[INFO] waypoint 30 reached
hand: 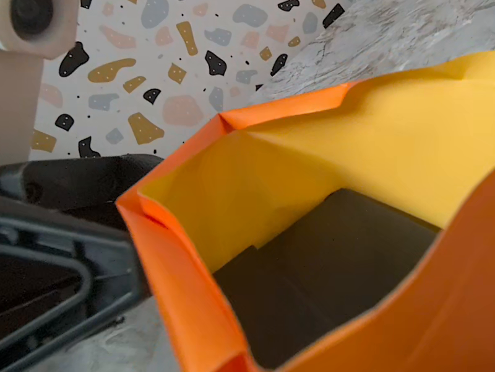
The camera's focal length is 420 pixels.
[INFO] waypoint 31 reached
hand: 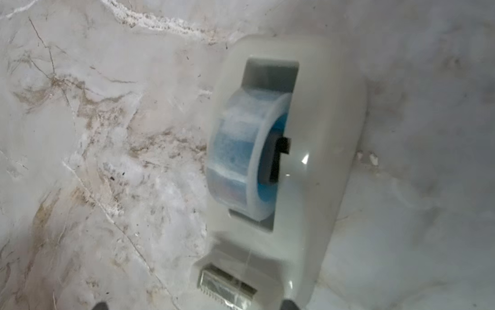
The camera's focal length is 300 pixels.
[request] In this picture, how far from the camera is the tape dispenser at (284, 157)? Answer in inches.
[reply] roughly 4.7 in
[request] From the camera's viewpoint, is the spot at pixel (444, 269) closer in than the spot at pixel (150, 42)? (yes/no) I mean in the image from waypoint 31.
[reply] yes
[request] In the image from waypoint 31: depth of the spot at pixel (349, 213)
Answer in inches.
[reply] roughly 6.1 in
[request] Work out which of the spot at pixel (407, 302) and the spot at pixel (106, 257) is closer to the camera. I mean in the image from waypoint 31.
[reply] the spot at pixel (407, 302)
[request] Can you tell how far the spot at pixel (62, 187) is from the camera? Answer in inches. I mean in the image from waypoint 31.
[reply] roughly 10.0 in
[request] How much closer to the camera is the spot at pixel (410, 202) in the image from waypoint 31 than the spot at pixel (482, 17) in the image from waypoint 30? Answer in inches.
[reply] 12.1 in
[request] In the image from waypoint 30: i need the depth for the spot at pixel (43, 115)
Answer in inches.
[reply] roughly 27.0 in
